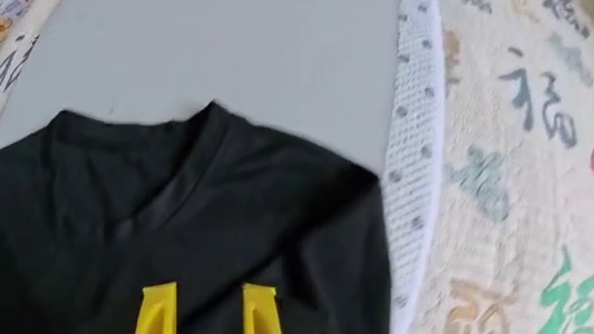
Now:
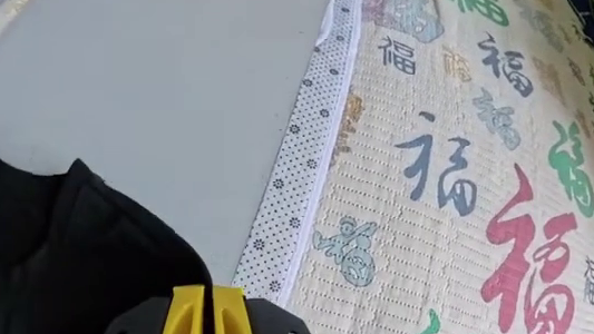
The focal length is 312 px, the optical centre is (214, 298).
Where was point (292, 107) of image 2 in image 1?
[396, 39]
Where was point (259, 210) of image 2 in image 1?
[388, 140]
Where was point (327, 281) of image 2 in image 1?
[466, 217]
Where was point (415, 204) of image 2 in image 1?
[529, 135]
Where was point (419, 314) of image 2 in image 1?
[553, 251]
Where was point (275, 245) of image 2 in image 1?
[412, 177]
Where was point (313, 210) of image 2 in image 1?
[441, 140]
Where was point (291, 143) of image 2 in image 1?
[404, 71]
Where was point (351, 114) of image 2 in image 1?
[450, 47]
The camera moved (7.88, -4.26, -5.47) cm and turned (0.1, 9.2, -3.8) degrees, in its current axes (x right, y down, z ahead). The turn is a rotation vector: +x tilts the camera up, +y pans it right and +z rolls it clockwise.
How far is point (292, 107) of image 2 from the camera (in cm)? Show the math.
Same point in image 1: (396, 39)
Lens distortion: too large to triangulate
Estimated depth: about 31.3 cm
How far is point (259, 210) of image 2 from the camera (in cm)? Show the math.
Same point in image 1: (388, 140)
Lens distortion: too large to triangulate
Estimated depth: about 31.5 cm
